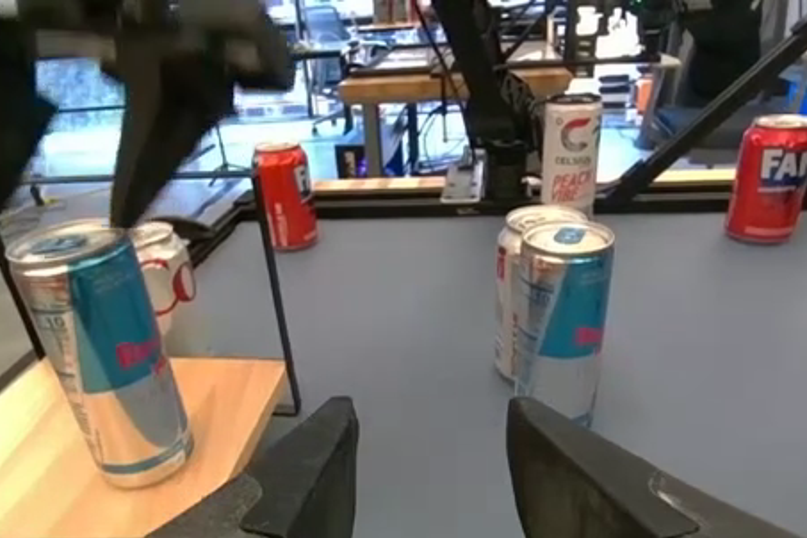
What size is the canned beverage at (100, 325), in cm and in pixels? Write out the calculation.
True size: about 14.3 cm
Endpoints: (58, 227), (165, 478)
Size in the image = sqrt((165 - 58)^2 + (478 - 227)^2) = 273 px
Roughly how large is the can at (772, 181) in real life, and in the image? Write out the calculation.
True size: about 13.1 cm
Endpoints: (761, 240), (786, 114)
Size in the image = sqrt((786 - 761)^2 + (240 - 114)^2) = 128 px
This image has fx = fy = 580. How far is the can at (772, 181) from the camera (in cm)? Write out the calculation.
Depth = focal length * true size / size in the image = 580 * 13.1 / 128 = 59.4 cm
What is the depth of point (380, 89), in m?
2.119
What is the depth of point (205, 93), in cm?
26.0
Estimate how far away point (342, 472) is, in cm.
8.7
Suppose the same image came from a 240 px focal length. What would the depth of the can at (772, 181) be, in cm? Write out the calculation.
Depth = focal length * true size / size in the image = 240 * 13.1 / 128 = 24.6 cm
